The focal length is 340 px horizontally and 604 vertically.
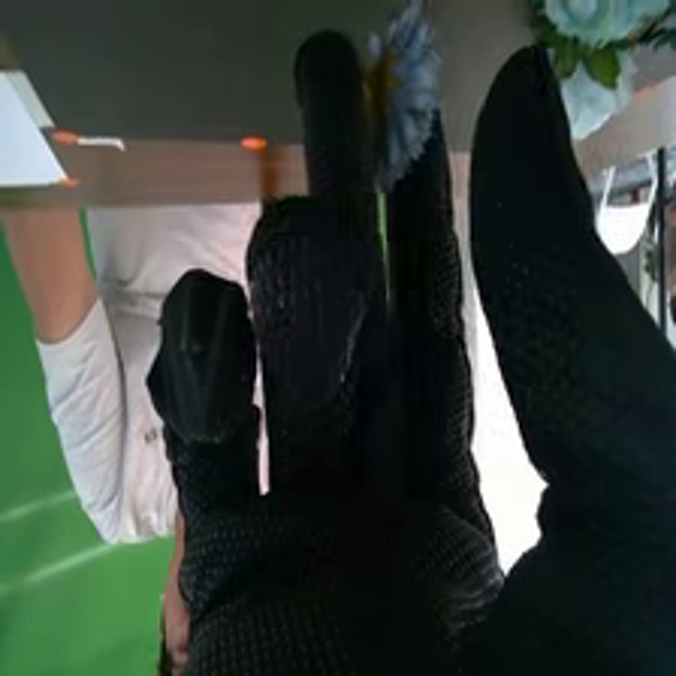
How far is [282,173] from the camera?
0.285 metres

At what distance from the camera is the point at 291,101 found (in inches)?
7.66
